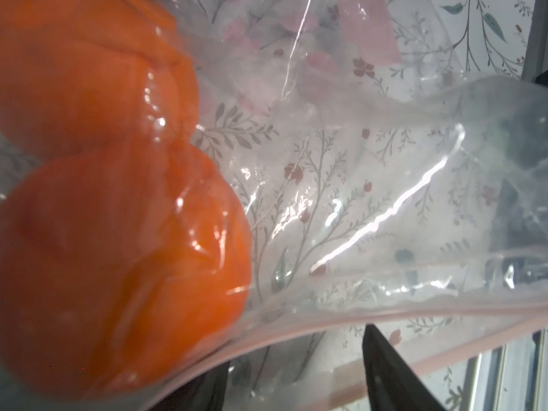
1. delta depth the spot at column 348, row 178 vs the spot at column 313, row 345?
A) 31 mm B) 47 mm C) 20 mm
C
2. Find the depth of the spot at column 369, row 89.
A) 78 mm B) 156 mm
B
3. How far apart, point to point, are the spot at column 348, row 178 and the spot at column 254, row 225?
A) 18 mm B) 34 mm C) 64 mm D) 9 mm
C
4. Compared to the spot at column 533, row 377, how much farther from the lens is the spot at column 394, row 13?
A) 26 mm B) 15 mm C) 8 mm D) 47 mm
D
5. I want to know how far the spot at column 445, row 64 is from the camera.
A) 180 mm B) 83 mm
A
